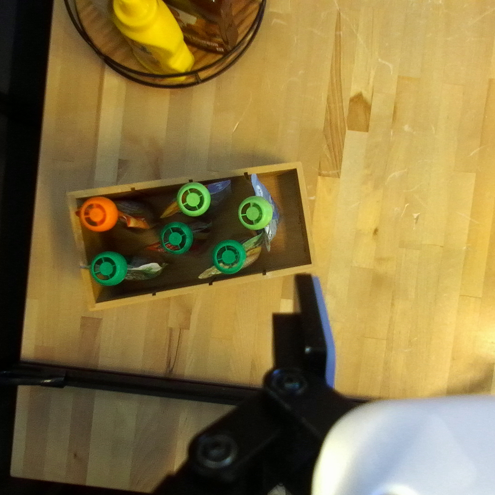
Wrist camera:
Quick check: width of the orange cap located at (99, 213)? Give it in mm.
Around 35 millimetres, I'd say.

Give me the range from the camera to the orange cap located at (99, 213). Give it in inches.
Somewhere near 17.6 inches.

